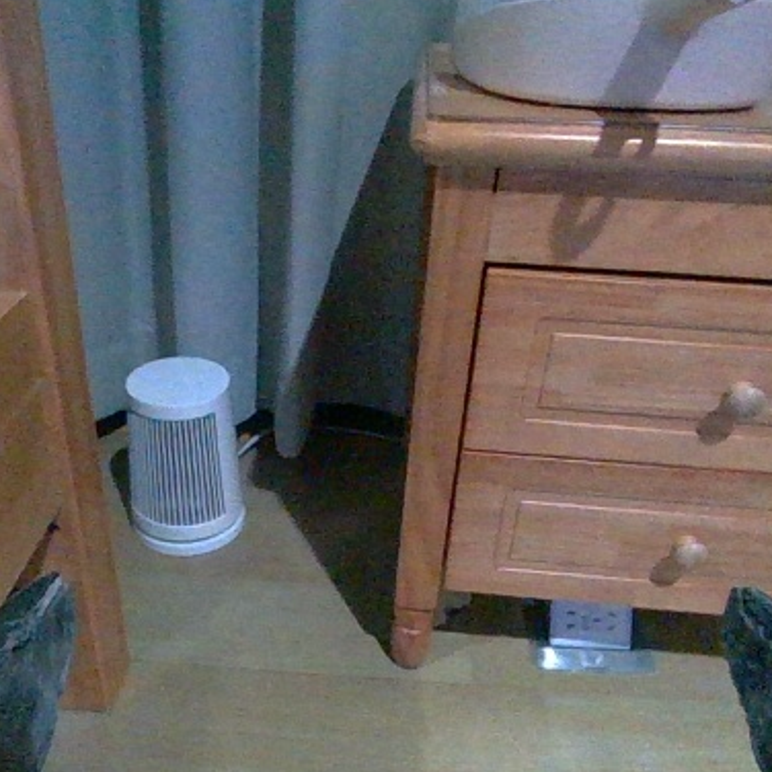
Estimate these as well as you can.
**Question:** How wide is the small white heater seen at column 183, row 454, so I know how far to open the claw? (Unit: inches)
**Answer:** 4.4 inches

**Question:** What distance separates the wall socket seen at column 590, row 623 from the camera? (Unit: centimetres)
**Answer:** 80.5 centimetres

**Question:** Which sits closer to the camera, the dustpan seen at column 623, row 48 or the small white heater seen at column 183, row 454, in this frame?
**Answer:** the dustpan

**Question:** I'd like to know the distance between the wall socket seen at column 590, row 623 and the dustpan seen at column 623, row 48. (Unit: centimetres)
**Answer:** 52.5 centimetres

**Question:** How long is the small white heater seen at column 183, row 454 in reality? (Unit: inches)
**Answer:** 8.6 inches

